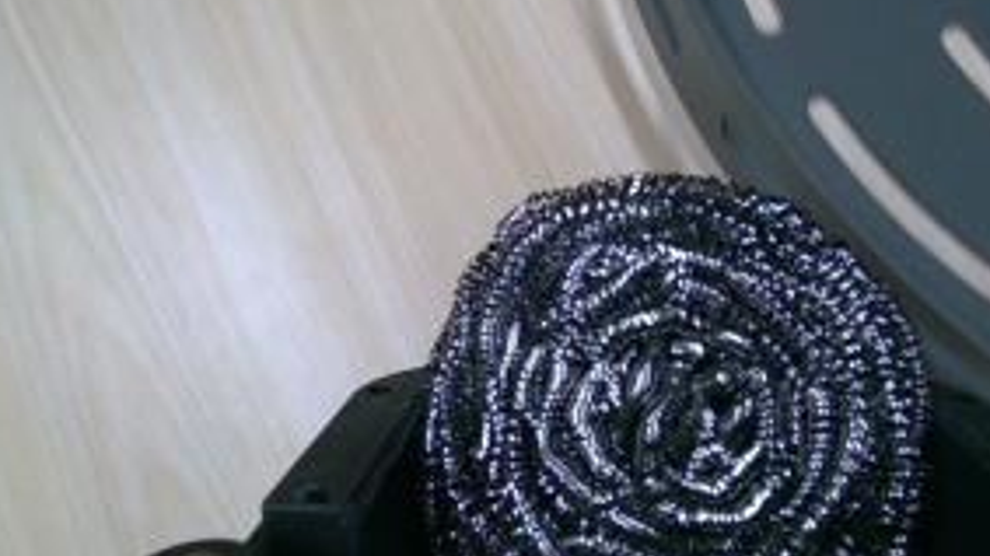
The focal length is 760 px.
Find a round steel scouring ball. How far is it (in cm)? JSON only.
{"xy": [680, 417], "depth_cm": 6.8}
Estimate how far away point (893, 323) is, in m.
0.07
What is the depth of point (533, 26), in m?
0.20
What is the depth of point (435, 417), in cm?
7.4
